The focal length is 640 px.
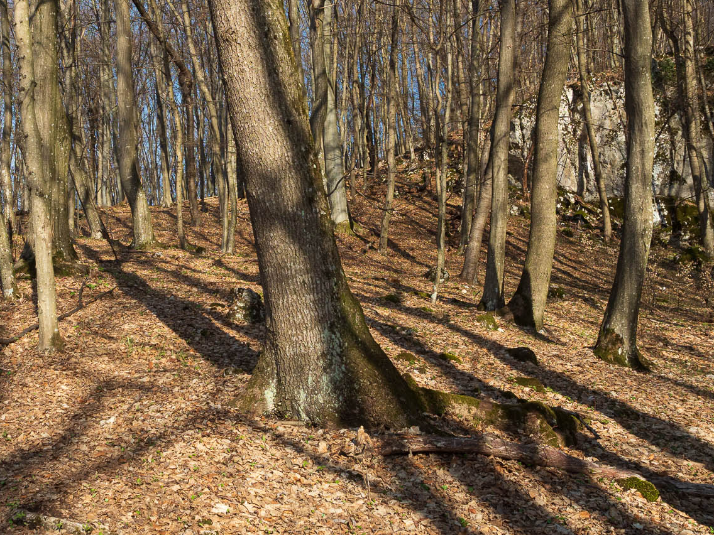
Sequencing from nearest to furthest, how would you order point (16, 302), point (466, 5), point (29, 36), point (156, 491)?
point (156, 491) < point (29, 36) < point (16, 302) < point (466, 5)

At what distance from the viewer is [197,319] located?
9010mm

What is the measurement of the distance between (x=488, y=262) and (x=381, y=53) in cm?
1944

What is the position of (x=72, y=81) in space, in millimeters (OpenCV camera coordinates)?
(-7717, -5068, 16609)

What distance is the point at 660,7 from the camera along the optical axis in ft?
57.2

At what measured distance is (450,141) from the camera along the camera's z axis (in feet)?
84.3

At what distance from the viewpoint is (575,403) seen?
7.96 m

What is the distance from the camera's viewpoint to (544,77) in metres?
10.5

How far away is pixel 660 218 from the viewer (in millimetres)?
22718

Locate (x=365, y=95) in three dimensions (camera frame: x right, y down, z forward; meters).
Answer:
(0.27, -7.84, 29.87)

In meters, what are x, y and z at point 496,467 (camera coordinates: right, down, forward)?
(1.16, 1.71, 5.64)

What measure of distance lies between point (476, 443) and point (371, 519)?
54.4 inches

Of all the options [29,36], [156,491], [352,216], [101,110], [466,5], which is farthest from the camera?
[101,110]

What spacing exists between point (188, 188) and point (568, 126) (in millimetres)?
17441

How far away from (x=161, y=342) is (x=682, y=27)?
18.7 meters

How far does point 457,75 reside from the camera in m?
15.0

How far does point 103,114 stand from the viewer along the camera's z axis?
2531 centimetres

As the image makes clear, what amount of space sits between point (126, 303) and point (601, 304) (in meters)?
10.9

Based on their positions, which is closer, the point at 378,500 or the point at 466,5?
the point at 378,500

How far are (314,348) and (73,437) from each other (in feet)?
7.78

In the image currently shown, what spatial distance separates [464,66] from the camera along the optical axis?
19.2 m

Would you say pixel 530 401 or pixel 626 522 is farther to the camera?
pixel 530 401

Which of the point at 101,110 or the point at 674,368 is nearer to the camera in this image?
the point at 674,368
